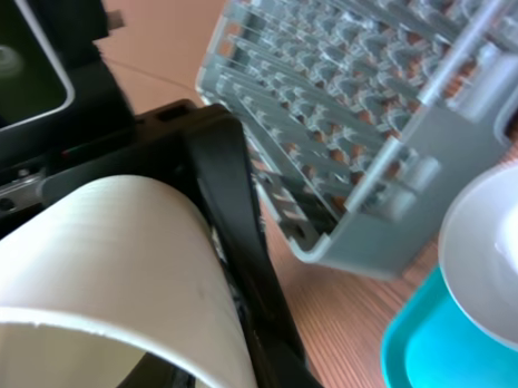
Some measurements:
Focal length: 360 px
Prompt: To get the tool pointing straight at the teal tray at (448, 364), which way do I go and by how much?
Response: 187 mm to the right, 175 mm down

